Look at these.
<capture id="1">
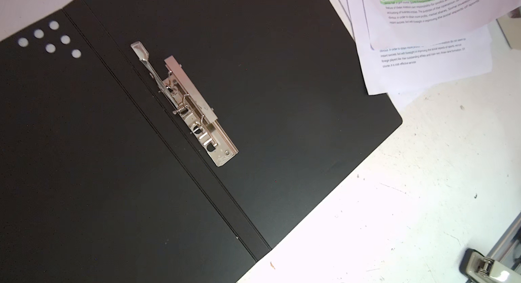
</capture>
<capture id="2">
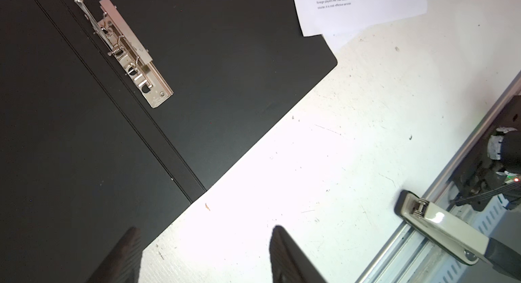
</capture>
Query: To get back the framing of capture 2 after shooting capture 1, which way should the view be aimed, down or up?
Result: down
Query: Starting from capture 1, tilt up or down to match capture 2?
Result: down
